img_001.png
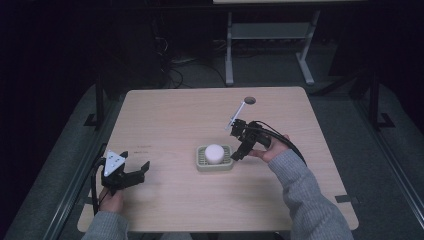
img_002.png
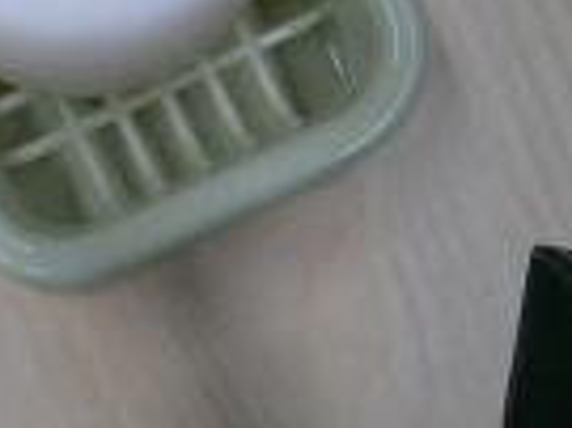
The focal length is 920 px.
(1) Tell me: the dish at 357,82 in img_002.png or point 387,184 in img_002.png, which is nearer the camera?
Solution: It looks like the dish at 357,82 in img_002.png is nearer.
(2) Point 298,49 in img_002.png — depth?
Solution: Estimated at 17 cm.
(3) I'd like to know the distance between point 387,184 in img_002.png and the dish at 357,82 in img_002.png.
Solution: Looks like 3 cm.
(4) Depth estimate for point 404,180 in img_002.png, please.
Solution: Depth: 19 cm.
